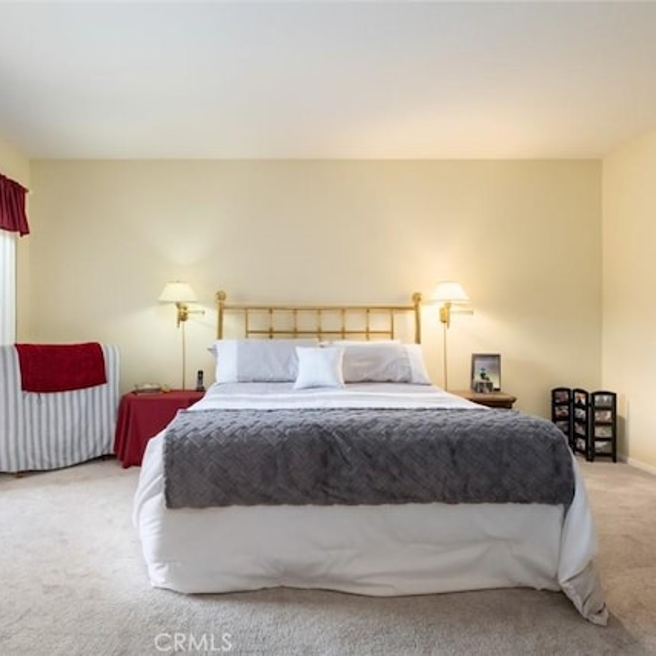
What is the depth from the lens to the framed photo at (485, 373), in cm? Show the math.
Edges: (485, 353), (485, 392)
Actual span parallel to the image plane ≈ 34.0 cm
Apparent span = 392 - 353 = 39 px
Focal length ≈ 470 px
Distance from the camera = focal length · actual span / apparent span = 470 · 34.0 / 39 = 409.7 cm
